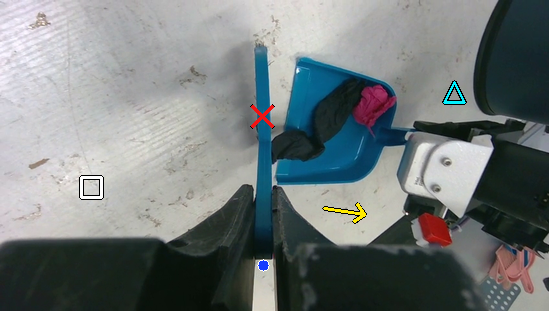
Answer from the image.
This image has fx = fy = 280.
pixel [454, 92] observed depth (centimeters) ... 39.8
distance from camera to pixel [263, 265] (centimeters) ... 4.3
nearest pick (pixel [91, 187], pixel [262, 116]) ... pixel [262, 116]
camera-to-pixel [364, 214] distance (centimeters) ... 40.9
